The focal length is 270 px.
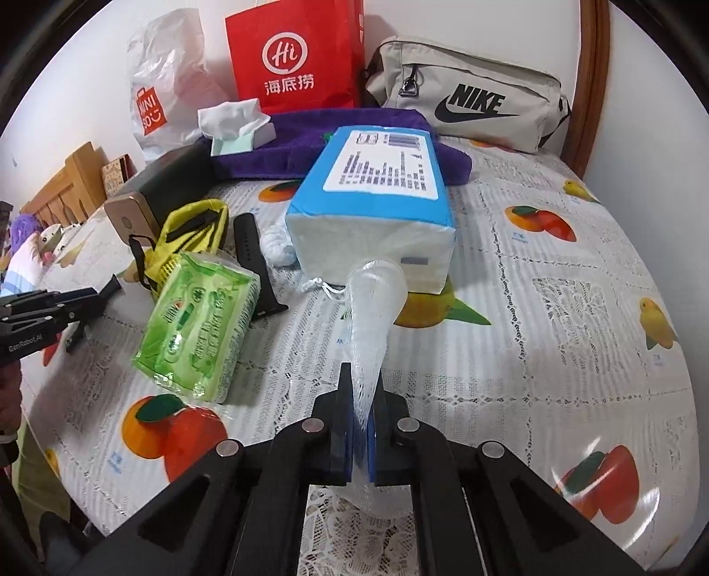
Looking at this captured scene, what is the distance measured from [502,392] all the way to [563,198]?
0.293 metres

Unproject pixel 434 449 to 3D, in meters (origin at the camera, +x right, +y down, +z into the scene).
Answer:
(0.021, 0.041, 0.066)

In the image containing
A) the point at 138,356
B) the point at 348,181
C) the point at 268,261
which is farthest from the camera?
the point at 268,261

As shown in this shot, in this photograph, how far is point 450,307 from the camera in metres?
0.159

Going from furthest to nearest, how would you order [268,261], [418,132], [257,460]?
[418,132], [268,261], [257,460]

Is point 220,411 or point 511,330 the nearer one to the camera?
point 220,411

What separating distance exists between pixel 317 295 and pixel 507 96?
0.440 meters

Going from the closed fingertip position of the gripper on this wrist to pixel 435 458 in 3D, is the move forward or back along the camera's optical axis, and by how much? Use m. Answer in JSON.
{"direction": "back", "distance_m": 0.067}

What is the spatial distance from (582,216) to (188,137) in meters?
0.650

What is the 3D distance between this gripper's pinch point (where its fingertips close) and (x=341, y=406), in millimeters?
41

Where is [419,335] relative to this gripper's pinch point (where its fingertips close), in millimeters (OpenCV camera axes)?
(31, -18, 17)

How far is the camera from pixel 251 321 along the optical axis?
0.154m

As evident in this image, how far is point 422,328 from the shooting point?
0.491ft

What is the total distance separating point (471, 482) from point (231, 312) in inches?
4.91

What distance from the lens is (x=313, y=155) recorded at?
24.9 centimetres

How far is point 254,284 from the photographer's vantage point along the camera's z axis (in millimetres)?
140

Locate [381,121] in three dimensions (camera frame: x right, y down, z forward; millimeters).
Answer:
(32, -282, 359)

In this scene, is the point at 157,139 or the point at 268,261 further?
the point at 157,139

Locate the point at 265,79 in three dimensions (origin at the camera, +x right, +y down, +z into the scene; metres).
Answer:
(-0.169, -0.396, 0.345)

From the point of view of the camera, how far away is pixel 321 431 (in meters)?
0.074

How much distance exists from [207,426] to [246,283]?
8.0 centimetres

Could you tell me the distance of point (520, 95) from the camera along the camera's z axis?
29.2cm

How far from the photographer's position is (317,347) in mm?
143

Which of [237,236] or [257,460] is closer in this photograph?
[257,460]

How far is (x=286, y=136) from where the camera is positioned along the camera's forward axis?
369 mm

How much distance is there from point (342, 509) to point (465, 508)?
2.71 inches

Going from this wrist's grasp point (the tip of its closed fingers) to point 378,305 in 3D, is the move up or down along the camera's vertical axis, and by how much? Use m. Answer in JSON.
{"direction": "up", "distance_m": 0.035}
